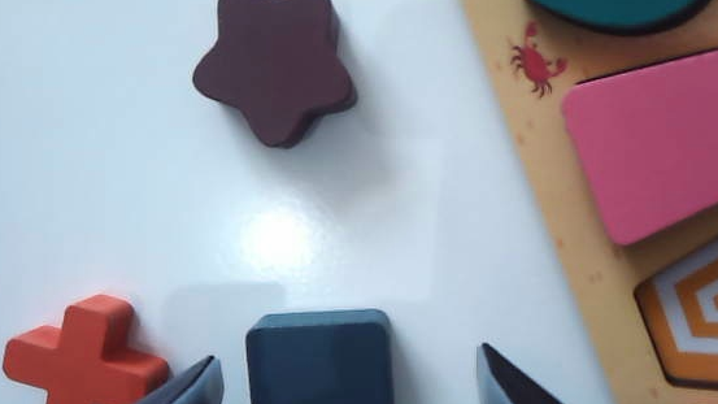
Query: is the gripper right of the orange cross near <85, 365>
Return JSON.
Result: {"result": true}
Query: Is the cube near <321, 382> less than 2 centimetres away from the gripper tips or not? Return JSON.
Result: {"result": true}
